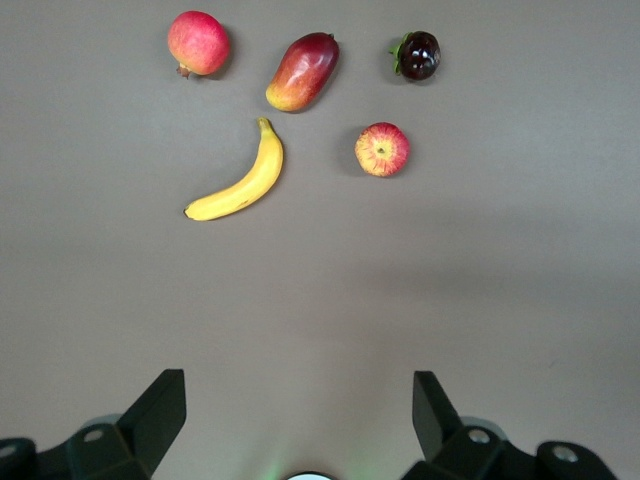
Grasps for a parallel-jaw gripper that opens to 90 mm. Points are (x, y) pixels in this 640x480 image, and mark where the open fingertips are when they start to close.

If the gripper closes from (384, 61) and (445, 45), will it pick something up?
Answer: Yes

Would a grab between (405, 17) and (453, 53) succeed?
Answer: No

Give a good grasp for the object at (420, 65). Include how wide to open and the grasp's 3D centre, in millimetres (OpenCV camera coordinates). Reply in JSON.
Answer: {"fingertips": [[390, 40], [440, 75]], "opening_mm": 84, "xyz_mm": [128, -258, 535]}

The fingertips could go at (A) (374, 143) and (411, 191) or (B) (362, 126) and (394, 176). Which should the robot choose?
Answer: B

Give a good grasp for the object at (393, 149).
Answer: [[370, 119], [390, 179]]

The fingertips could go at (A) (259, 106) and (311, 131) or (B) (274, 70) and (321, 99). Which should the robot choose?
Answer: B

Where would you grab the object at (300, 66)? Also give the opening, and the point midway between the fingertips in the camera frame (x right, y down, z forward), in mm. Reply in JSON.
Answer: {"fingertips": [[278, 57], [330, 90]], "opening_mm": 87, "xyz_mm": [-27, -241, 546]}

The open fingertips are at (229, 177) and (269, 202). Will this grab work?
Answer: Yes

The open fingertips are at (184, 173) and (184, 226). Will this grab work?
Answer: No

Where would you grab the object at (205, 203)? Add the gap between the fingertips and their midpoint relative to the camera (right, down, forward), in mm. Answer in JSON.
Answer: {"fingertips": [[236, 175], [268, 202]], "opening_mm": 64, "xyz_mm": [-110, -86, 601]}

